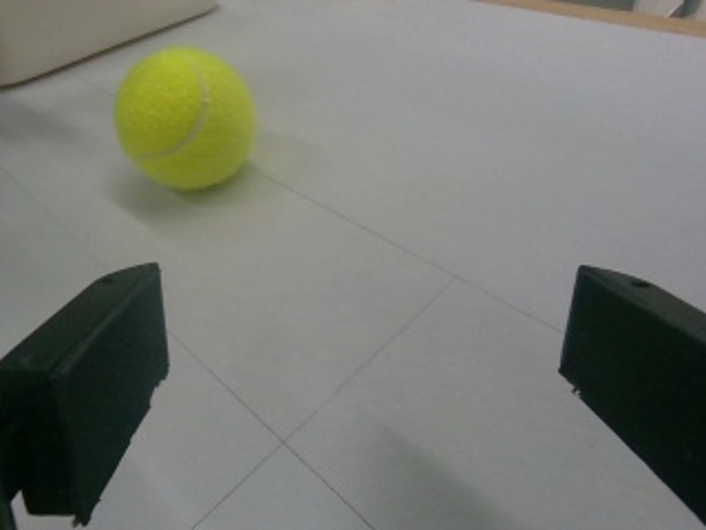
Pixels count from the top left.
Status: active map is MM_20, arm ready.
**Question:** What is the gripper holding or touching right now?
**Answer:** The gripper isn't holding or touching anything.

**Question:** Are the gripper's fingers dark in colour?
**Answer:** Yes, they are dark.

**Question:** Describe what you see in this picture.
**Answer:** A yellow tennis ball sits on a pale surface marked with thin lines, with two dark gripper fingers open in the foreground.

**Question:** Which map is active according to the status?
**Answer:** MM_20

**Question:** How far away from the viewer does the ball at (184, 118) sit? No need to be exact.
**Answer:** Around 0.20 meters.

